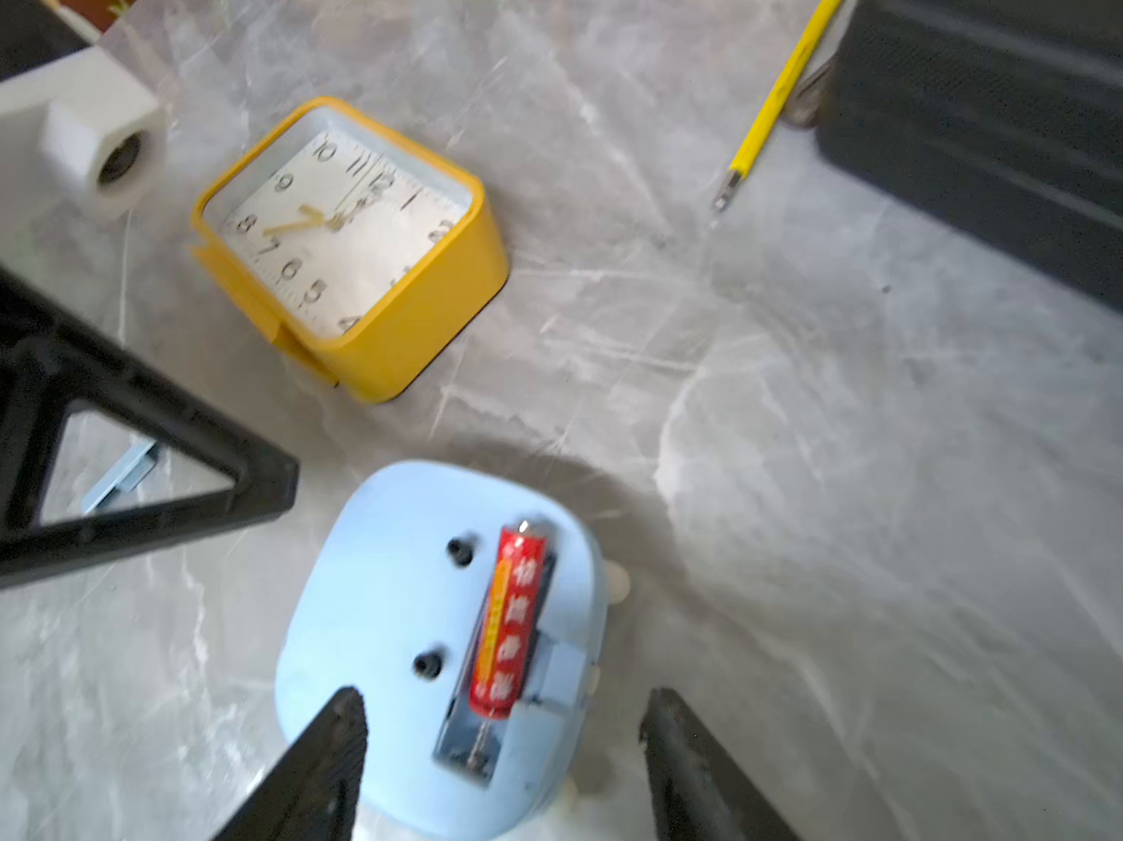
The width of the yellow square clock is 10.6 cm.
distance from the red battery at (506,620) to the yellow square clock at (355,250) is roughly 17.3 cm
